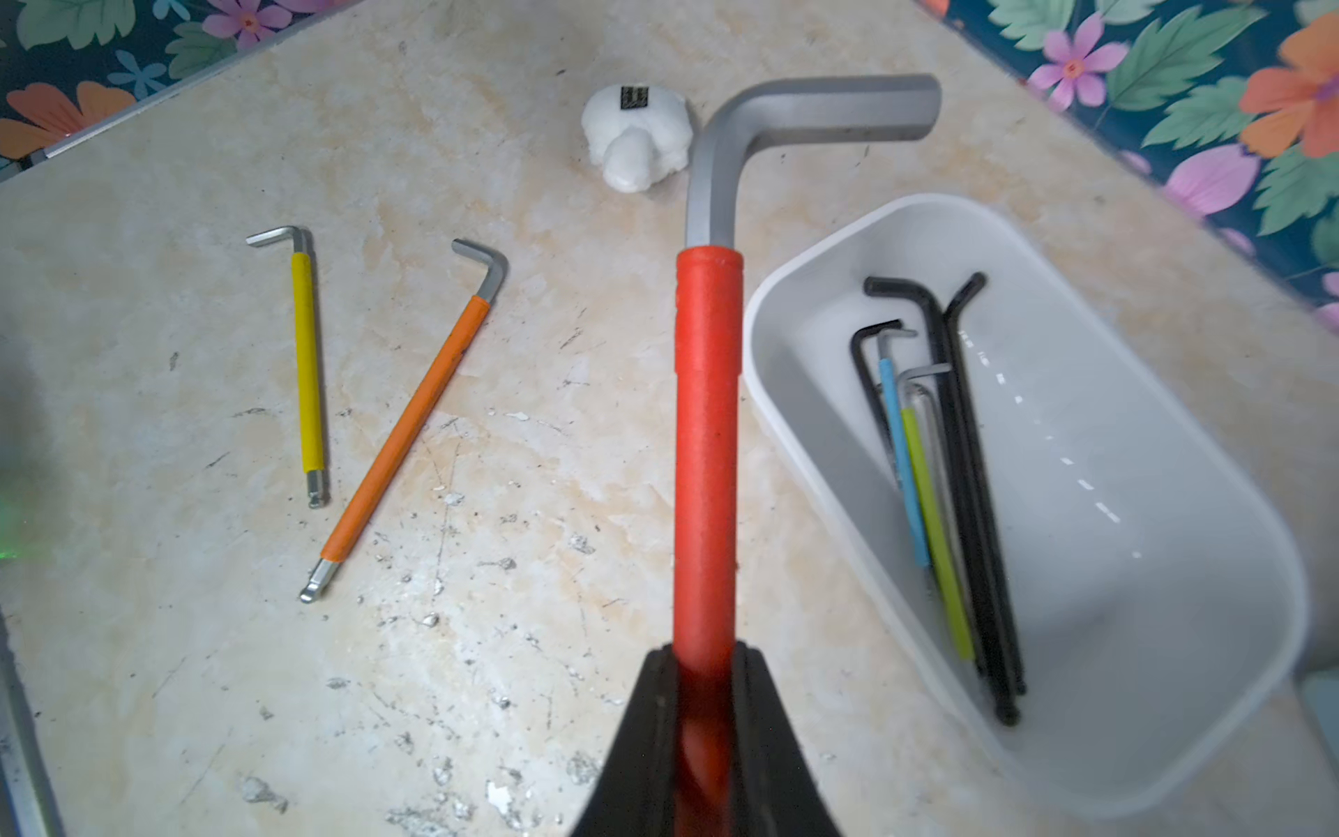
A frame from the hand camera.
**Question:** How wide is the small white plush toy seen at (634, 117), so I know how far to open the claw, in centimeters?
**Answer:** Around 6.6 centimeters, I'd say.

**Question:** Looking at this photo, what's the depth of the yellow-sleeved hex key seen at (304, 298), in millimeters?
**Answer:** About 294 millimeters from the camera.

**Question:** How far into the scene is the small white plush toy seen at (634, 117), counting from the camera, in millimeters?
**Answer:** The depth is 290 millimeters.

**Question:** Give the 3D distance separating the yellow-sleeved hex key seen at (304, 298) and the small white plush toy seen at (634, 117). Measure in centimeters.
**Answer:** 23.2 centimeters or so.

